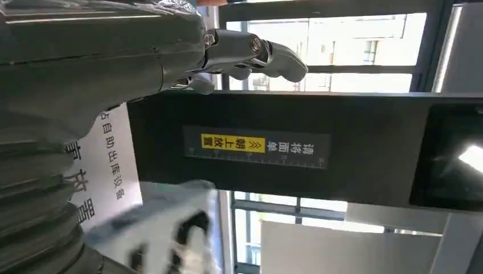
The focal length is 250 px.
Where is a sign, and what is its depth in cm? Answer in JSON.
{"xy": [262, 146], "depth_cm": 33.7}
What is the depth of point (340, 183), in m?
0.325
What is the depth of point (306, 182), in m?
0.337
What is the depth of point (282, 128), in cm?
32.3
